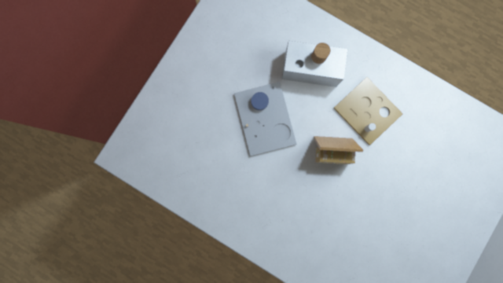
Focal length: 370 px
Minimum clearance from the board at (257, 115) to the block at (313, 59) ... 1.0 cm
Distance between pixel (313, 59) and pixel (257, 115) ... 19.5 cm
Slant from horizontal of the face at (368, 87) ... 0 deg
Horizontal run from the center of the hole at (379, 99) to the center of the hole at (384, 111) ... 3.4 cm
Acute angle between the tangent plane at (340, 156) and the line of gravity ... 90 deg
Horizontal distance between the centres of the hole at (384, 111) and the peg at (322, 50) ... 21.6 cm
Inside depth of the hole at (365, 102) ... 0.6 cm
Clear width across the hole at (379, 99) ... 1.7 cm
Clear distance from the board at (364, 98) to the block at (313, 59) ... 3.4 cm
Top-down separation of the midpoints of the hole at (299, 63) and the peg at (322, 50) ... 5.1 cm
